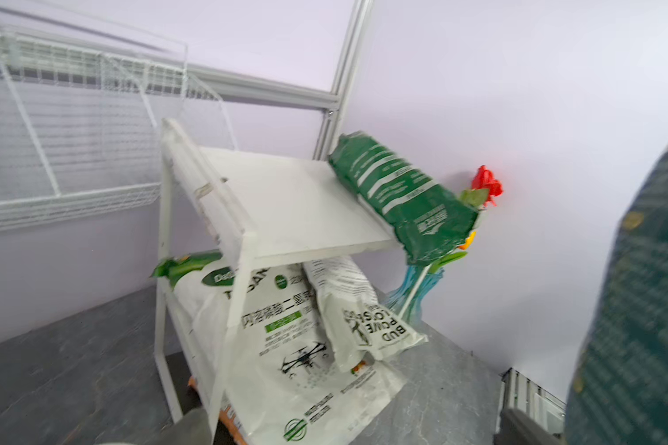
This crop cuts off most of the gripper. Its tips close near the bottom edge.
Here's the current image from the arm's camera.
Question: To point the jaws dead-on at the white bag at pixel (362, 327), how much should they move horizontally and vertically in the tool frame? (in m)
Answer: Right by 0.017 metres, then down by 0.176 metres.

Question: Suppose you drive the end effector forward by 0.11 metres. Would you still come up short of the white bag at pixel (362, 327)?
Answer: Yep.

